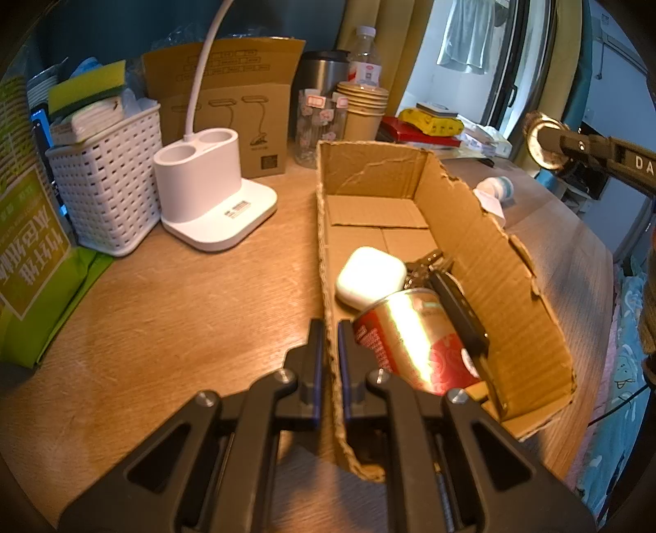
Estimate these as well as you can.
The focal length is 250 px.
Estimate how far the point at (198, 204) lies from the point at (174, 378) in the physical scene. No need to be exact. -> About 15 centimetres
how far away is the point at (280, 350) from the camera in this shot
No need to be exact. -> About 15 centimetres
Quick one: depth of the point at (174, 378)? No need to be exact. -> About 12 centimetres
From this vantage point, how far off is the point at (285, 243)? No need to be exact. -> About 22 centimetres
In this picture, how far from the camera is the point at (145, 155)? No need to be exact. -> About 17 centimetres
